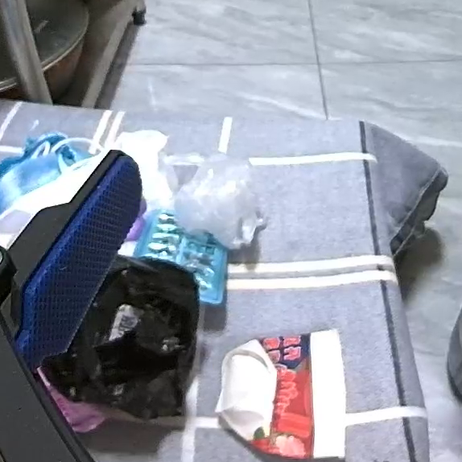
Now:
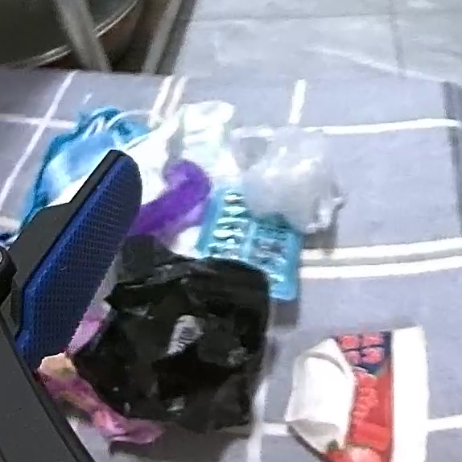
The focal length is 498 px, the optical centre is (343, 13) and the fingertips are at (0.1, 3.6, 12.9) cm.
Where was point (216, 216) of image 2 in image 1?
[151, 232]
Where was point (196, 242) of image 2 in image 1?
[134, 252]
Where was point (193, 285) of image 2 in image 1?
[132, 278]
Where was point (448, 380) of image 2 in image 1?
[364, 380]
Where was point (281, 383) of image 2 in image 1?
[211, 382]
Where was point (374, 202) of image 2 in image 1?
[294, 224]
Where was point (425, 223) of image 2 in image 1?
[340, 243]
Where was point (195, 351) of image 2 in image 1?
[133, 337]
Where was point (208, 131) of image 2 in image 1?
[143, 158]
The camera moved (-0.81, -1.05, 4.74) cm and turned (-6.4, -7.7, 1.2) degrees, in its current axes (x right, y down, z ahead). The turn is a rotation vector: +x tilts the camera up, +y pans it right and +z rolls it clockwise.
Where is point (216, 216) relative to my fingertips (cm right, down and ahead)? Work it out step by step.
In image 1: (151, 232)
Lens distortion: too large to triangulate
Depth by eye ≈ 31.6 cm
Right of the camera ≈ -8.9 cm
Down from the camera ≈ 14.1 cm
Offset = (right, down, depth) - fingertips = (-8.9, 14.1, 31.6) - (0.1, 3.6, 12.9) = (-9.0, 10.5, 18.7) cm
Between the fingers? no
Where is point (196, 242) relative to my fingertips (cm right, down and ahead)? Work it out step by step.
In image 1: (134, 252)
Lens distortion: too large to triangulate
Depth by eye ≈ 29.4 cm
Right of the camera ≈ -9.7 cm
Down from the camera ≈ 15.2 cm
Offset = (right, down, depth) - fingertips = (-9.7, 15.2, 29.4) - (0.1, 3.6, 12.9) = (-9.8, 11.6, 16.5) cm
Between the fingers? no
